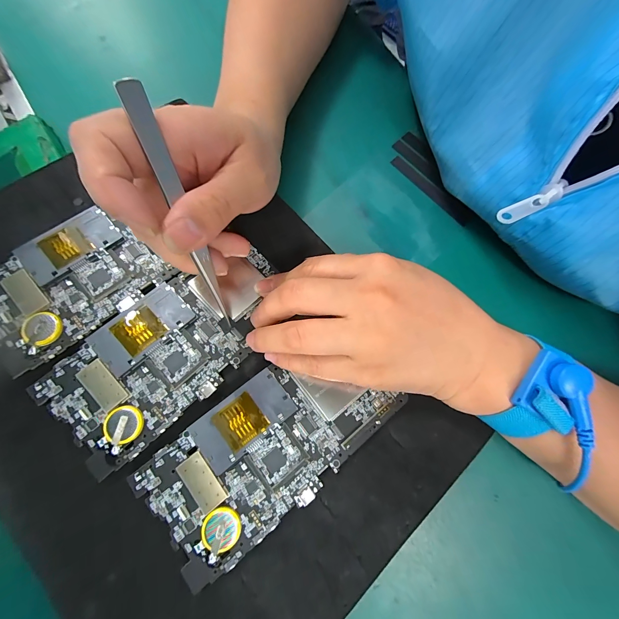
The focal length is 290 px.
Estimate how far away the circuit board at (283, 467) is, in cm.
17.3
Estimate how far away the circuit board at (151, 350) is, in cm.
18.5
